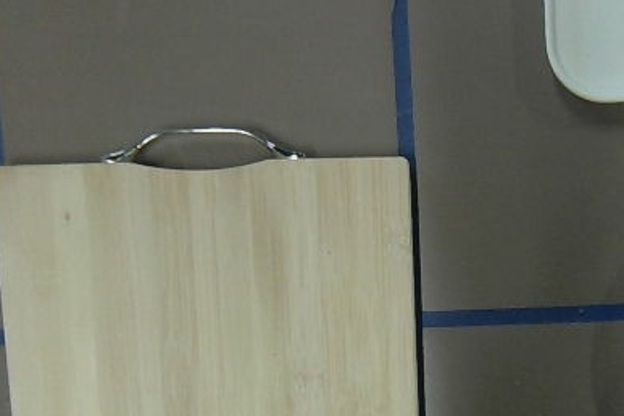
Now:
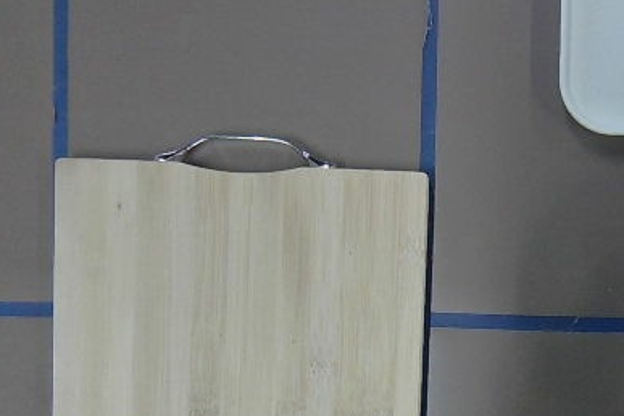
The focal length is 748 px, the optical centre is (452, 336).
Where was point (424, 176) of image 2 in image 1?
[404, 161]
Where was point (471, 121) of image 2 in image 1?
[452, 98]
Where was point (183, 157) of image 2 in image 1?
[133, 156]
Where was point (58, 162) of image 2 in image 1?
out of view
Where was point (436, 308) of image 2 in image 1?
[427, 307]
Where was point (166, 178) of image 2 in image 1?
[117, 181]
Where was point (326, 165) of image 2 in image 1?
[294, 155]
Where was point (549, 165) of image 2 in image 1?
[540, 140]
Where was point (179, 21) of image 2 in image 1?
[117, 6]
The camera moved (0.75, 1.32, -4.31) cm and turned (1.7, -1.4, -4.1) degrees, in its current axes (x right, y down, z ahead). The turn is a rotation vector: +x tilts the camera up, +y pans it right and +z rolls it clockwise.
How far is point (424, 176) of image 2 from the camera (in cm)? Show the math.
Match in image 1: (404, 161)
Lens distortion: small
Corrected for the turn = (404, 161) rotated by (-1.7, 1.4, 4.1) degrees = (434, 182)
Parallax in x = 434 - 424 = 10 px
Pixels from centre = 434 - 452 = -18 px
Depth = (focal length × move right - pixels from centre × move ahead) / parallax = (748 × 0.75 - (-18) × (-4.31)) / 10 = (561 - 77.58) / 10 = 483.42 / 10 = 48.3 cm
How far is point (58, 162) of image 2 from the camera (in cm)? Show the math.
Match in image 1: out of view, so can't triangulate
Depth by eye ≈ 48.6 cm
